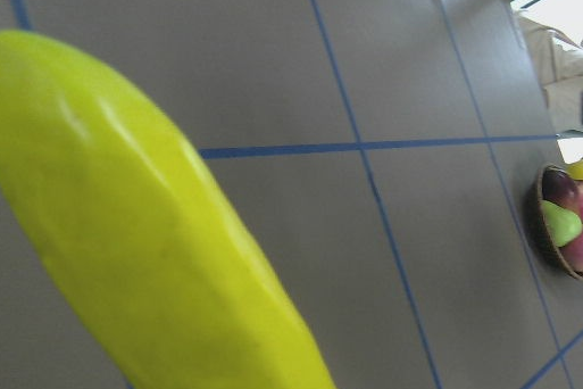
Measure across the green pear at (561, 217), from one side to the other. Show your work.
Physical size ≈ 6.9 cm
Edge pixels: (556, 205), (570, 240)
Size in pixels = √((570 - 556)² + (240 - 205)²) = 38 px
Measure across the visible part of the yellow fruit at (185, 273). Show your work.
Physical size ≈ 4.7 cm
Edge pixels: (92, 334), (247, 233)
Size in pixels = √((247 - 92)² + (334 - 233)²) = 185 px
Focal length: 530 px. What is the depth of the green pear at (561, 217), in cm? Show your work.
Depth = focal length · physical size / size in pixels = 530 · 6.9 / 38 = 96.2 cm
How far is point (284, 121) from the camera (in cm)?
59.2
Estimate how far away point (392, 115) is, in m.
0.752
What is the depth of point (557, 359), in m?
0.922
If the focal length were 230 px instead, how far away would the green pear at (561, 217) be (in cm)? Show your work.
Depth = focal length · physical size / size in pixels = 230 · 6.9 / 38 = 41.8 cm
